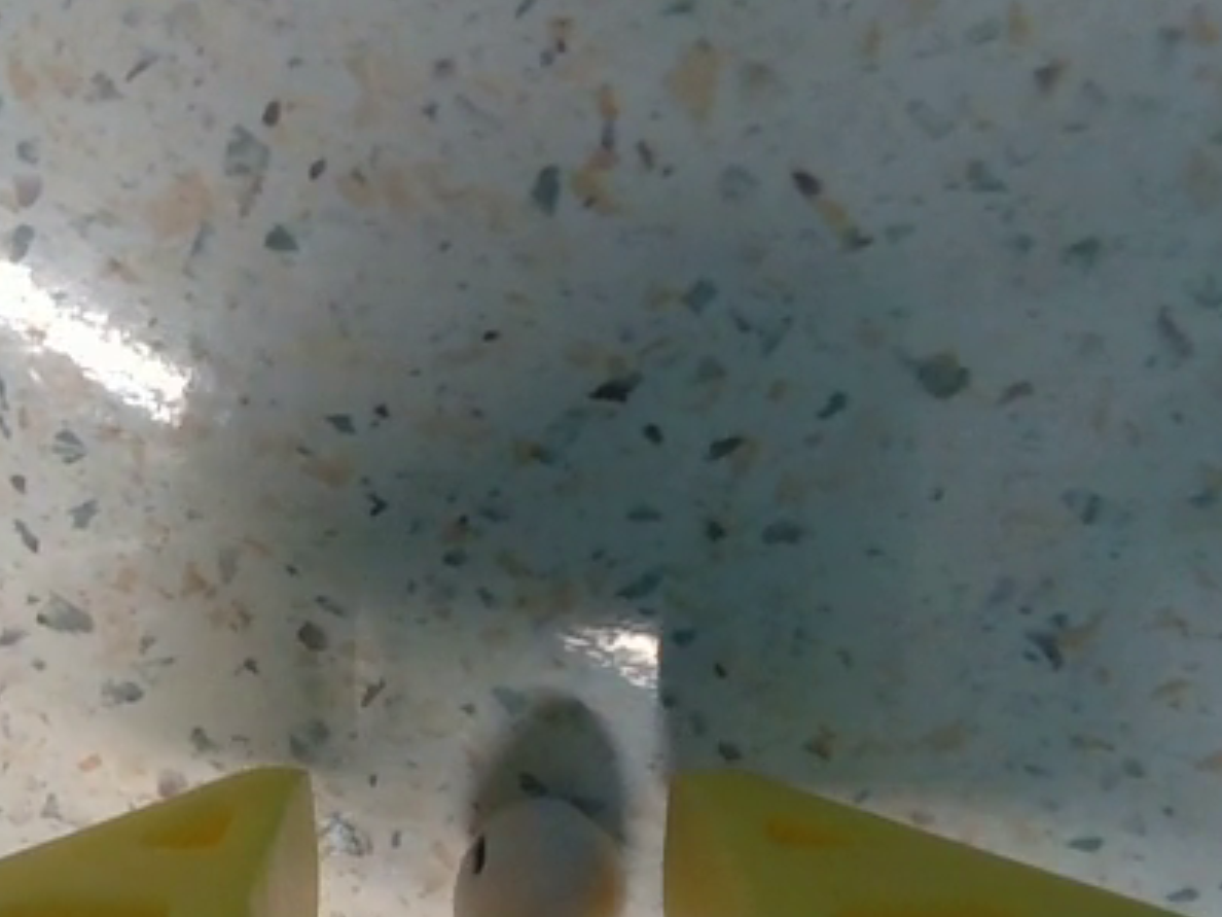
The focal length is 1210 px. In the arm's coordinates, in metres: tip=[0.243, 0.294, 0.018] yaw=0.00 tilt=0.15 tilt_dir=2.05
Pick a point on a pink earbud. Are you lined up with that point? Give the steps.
Pink earbud: pixel (535, 887)
Going straight down, the gripper lands at: (489, 817)
Offset right in the picture ≈ 0.004 m
Offset up in the picture ≈ -0.003 m
Picture right, in the arm's axes = (cos(yaw), sin(yaw)) = (cos(0.00), sin(0.00)) = (1.000, 0.000)
Picture up, in the arm's axes = (-sin(yaw), cos(yaw)) = (0.000, 1.000)
Move = offset right × picture right + offset up × picture up = 0.004 × (1.000, 0.000) + (-0.003) × (0.000, 1.000) = (0.004, -0.003) m
Goal = tip + move = (0.243, 0.294) + (0.004, -0.003) = (0.247, 0.291) m
Distance to move = √(0.004² + (-0.003)²) = 0.005 m
Lined up (within 0.02 m)? 0.005 < 0.02, so yes
